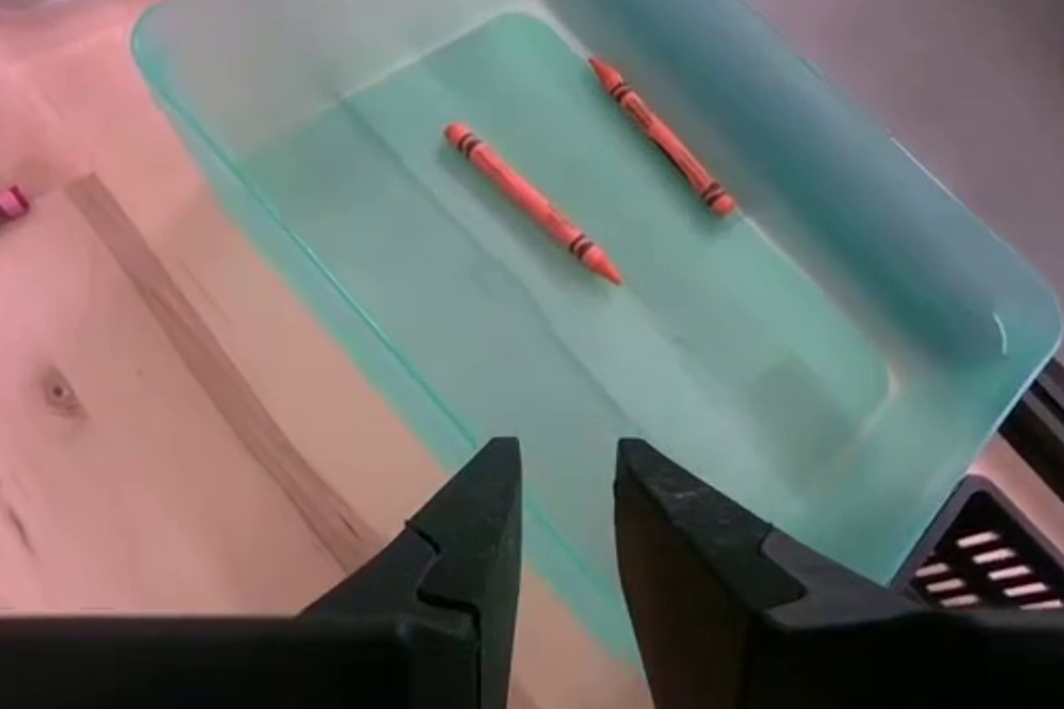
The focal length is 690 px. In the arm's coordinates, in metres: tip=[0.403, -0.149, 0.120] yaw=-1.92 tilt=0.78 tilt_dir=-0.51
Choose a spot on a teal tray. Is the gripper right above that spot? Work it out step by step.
Teal tray: at (942, 262)
Spot straight below the gripper: (488, 566)
Offset right in the picture ~ 0.158 m
Offset up in the picture ~ 0.103 m
Picture right, in the arm's axes = (cos(yaw), sin(yaw)) = (cos(-1.92), sin(-1.92)) = (-0.342, -0.940)
Picture up, in the arm's axes = (-sin(yaw), cos(yaw)) = (0.940, -0.342)
Move = offset right * picture right + offset up * picture up = 0.158 * (-0.342, -0.940) + 0.103 * (0.940, -0.342) = (0.043, -0.184) m
Goal = tip + move = (0.403, -0.149) + (0.043, -0.184) = (0.446, -0.333) m
Length of the move = sqrt(0.043**2 + (-0.184)**2) = 0.189 m
Lined up (within 0.02 m)? 0.189 >= 0.02, so no
